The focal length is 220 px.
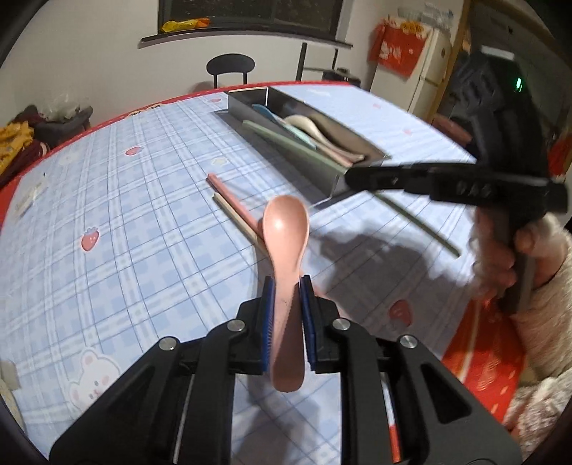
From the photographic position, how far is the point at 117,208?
0.179 metres

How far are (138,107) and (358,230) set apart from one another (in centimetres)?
122.8

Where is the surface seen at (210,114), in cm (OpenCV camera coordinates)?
(-13.5, -20.4, 33.7)

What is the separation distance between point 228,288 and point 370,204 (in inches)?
6.75

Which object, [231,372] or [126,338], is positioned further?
[126,338]

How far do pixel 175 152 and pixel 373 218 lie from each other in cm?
25.3

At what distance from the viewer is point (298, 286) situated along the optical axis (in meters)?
0.125

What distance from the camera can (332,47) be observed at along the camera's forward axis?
123.4cm

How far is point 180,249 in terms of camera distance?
16.4 centimetres

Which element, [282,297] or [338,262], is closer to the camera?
[282,297]

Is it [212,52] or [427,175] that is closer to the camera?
[427,175]

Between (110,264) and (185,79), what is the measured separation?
1.197m

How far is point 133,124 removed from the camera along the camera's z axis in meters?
0.304

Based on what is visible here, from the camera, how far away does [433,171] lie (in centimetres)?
9.9

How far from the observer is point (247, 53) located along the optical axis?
98.6cm

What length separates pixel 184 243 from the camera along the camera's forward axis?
16.8 cm

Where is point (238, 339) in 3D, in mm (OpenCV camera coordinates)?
(-18, 40, 72)
